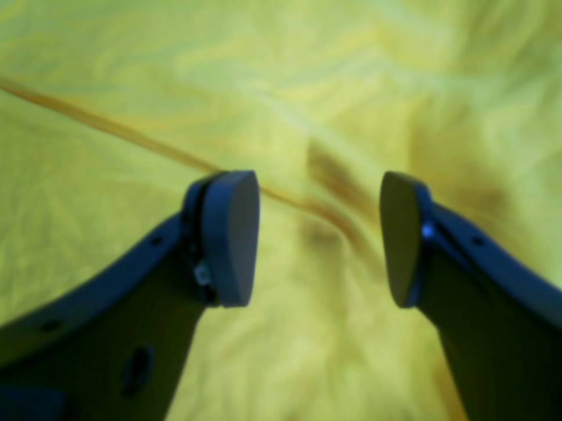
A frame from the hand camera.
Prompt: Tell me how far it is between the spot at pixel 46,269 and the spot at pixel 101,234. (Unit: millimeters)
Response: approx 43 mm

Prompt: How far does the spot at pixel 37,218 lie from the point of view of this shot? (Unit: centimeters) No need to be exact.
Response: About 23 cm from the camera.

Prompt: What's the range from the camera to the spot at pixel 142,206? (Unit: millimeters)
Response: Roughly 217 mm from the viewpoint.

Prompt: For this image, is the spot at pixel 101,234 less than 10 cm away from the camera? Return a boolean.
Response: false

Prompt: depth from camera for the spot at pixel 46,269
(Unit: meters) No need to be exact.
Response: About 0.23 m.

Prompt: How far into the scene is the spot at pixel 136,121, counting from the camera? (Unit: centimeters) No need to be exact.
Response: It's roughly 23 cm from the lens.

